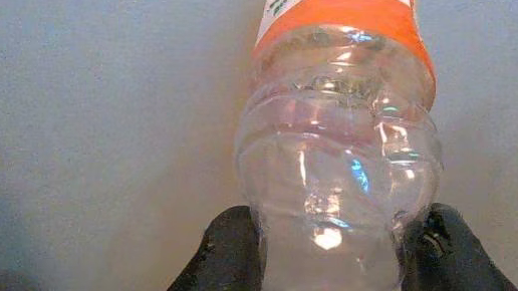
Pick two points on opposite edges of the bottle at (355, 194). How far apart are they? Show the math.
Real size ≈ 4.2 cm
Opposite edges: (245, 194), (434, 194)
Apparent size = 434 - 245 = 189 px
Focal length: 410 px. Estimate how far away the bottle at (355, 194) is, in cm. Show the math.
Depth = focal length × real size / apparent size = 410 × 4.2 / 189 = 9.1 cm
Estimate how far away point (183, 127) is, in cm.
31.3
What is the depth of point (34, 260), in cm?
35.0
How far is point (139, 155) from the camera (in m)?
0.32
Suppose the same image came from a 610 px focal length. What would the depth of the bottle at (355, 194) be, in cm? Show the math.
Depth = focal length × real size / apparent size = 610 × 4.2 / 189 = 13.6 cm
